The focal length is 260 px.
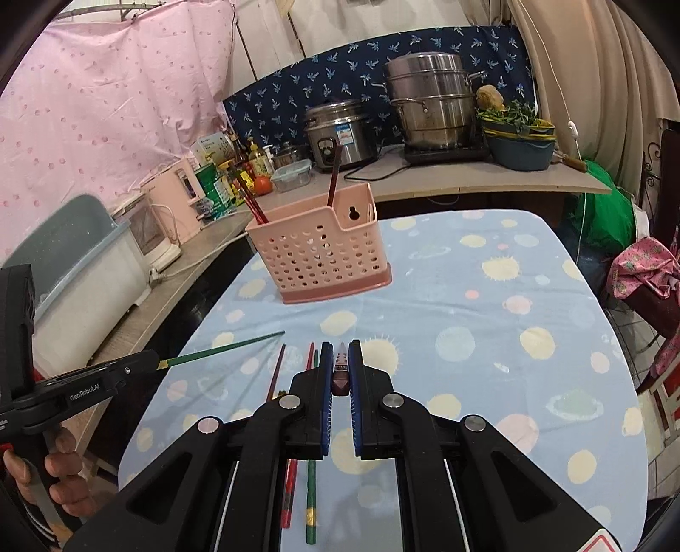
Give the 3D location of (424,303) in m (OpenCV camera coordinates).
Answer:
(0.111, 0.024, 0.344)

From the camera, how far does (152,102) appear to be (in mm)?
649

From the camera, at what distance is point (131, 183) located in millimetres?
645

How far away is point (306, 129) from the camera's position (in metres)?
0.853

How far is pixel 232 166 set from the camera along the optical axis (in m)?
0.849

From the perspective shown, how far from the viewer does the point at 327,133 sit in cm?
80.8

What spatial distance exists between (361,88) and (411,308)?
1033mm

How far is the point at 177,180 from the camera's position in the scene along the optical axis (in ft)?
2.150

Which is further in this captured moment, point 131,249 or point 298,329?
point 131,249

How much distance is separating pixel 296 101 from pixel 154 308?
1069mm

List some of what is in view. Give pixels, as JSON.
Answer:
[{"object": "dark red chopstick", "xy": [341, 372]}]

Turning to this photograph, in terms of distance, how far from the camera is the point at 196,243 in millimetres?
663

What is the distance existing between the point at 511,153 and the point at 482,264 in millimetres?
451

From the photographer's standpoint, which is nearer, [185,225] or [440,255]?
[440,255]

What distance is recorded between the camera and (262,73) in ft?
3.206

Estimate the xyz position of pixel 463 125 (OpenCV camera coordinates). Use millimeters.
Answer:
(372, -489, 636)

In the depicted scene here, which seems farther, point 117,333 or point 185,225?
point 185,225

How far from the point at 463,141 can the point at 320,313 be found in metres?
0.705
